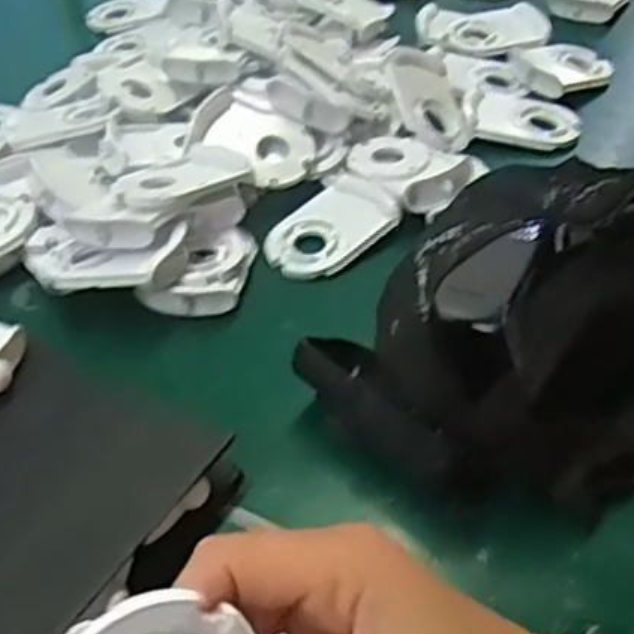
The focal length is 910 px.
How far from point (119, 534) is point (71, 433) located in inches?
2.38

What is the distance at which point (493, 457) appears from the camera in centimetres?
41.1

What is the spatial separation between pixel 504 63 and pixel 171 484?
0.467 m

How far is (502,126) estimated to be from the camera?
65.2cm

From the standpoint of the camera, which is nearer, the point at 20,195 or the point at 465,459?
the point at 465,459

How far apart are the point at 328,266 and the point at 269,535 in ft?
1.037

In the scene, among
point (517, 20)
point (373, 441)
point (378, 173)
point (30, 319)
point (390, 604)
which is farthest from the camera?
point (517, 20)

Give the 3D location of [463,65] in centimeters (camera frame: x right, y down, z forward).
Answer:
(11.9, -20.3, 73.3)

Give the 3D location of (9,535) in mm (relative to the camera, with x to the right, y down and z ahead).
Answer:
(-131, 94, 391)

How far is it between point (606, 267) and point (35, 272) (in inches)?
12.88

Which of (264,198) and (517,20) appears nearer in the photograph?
(264,198)

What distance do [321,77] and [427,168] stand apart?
0.354 feet

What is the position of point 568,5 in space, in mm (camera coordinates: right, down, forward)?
(225, -279, 811)

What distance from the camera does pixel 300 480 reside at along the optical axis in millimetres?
437

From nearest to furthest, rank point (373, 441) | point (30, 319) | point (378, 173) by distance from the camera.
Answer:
point (373, 441), point (30, 319), point (378, 173)

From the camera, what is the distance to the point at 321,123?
24.14 inches

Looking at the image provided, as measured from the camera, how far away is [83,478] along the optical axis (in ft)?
1.337

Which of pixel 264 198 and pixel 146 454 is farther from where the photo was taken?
pixel 264 198

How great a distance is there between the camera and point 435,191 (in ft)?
1.878

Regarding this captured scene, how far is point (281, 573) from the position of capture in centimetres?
23.9

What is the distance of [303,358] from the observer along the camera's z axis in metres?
0.446

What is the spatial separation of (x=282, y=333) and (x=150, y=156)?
0.171 metres

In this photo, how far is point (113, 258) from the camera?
1.709 ft
